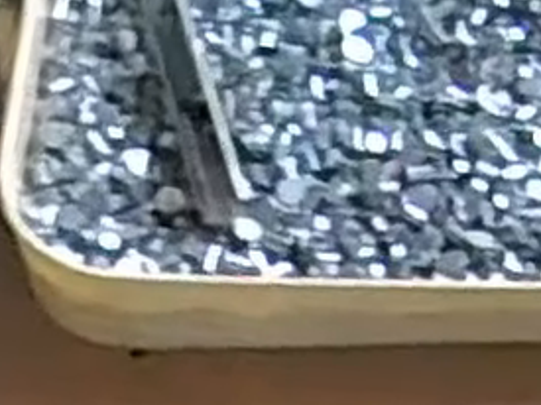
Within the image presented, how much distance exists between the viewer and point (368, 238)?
32.9 centimetres

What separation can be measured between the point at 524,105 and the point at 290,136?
63mm

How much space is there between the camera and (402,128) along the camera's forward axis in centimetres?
34.9

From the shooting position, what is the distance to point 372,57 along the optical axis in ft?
1.197

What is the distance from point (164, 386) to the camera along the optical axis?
34.2cm

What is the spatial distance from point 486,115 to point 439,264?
0.169ft

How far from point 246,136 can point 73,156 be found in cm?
4.2

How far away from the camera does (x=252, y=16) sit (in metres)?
0.378

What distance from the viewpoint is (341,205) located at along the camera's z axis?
0.334m

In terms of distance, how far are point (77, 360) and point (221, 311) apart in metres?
0.048

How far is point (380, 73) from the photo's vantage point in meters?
0.362

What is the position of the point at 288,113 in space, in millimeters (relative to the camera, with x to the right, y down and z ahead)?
(4, -23, 352)

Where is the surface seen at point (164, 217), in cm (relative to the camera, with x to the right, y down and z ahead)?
(-2.5, 0.3, 33.3)

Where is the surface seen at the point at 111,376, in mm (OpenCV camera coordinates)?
(-38, 42, 344)

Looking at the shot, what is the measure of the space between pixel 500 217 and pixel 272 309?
0.198 feet

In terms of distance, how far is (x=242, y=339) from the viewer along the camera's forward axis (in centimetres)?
32.3

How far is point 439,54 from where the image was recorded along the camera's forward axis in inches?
14.56

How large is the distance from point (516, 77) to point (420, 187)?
4.9 cm
